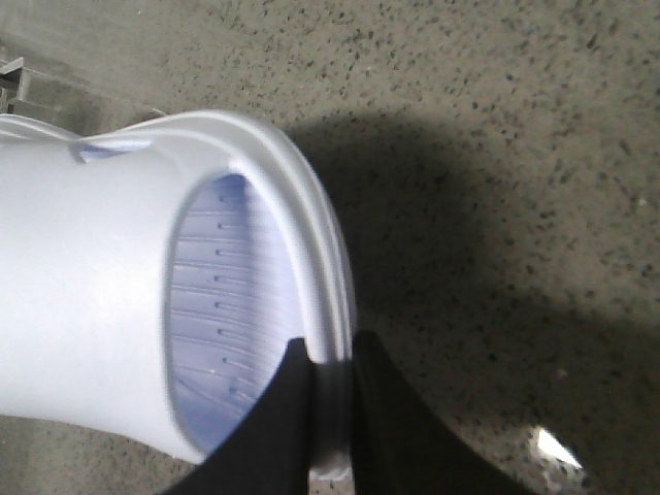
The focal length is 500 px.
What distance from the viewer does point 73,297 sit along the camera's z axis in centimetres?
13.4

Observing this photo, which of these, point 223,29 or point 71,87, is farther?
point 71,87

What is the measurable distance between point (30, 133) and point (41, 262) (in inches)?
2.73

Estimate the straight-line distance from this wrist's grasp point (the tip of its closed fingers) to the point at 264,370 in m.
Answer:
0.040

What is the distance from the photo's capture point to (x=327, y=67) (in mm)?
221

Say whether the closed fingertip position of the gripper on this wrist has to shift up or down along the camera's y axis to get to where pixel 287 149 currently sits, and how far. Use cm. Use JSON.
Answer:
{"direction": "up", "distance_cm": 5.3}

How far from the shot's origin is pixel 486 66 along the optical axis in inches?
6.43

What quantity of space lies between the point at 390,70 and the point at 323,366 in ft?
0.432

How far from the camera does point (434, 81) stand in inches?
7.00

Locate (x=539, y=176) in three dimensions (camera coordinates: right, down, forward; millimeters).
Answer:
(58, -17, 144)

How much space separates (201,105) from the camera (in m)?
0.300

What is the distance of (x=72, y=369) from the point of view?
13.6cm

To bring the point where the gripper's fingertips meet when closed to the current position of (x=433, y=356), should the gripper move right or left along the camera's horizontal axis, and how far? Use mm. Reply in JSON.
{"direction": "right", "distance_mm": 31}

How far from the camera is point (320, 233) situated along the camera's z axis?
0.353 ft

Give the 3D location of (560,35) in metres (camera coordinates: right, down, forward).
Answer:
(0.065, -0.058, 0.147)

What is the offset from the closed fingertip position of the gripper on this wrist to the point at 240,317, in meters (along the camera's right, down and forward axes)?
(-0.029, -0.007, 0.038)

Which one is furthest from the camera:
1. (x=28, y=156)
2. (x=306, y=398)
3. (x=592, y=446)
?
(x=28, y=156)

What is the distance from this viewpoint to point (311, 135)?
0.726ft

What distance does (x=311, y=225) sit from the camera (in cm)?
10.8

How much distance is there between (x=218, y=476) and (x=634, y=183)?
0.117 m

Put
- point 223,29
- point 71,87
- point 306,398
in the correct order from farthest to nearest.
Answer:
point 71,87 → point 223,29 → point 306,398

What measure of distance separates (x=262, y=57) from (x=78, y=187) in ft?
0.481

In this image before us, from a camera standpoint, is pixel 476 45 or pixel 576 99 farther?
pixel 476 45

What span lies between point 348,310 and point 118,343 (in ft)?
0.210

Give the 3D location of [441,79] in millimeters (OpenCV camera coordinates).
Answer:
(37, -54, 176)

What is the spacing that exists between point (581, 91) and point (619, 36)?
0.016 metres

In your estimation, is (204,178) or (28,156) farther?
(28,156)
